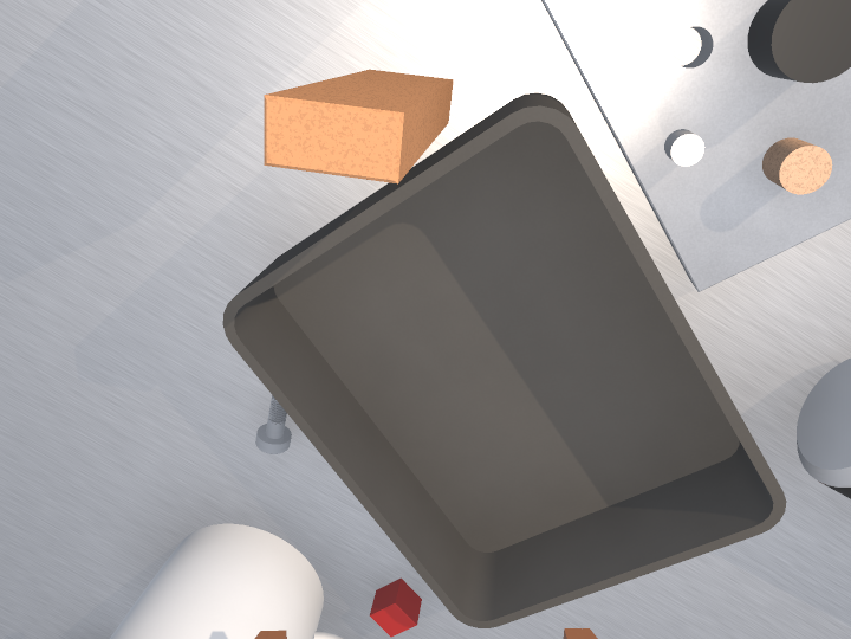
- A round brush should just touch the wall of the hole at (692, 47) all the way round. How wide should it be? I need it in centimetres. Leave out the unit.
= 1
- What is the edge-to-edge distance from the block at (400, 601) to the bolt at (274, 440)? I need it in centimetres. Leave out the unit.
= 9
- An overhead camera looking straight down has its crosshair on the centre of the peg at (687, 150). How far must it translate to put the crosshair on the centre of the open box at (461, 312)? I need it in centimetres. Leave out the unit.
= 10
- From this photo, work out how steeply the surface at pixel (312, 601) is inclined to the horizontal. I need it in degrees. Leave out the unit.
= 87
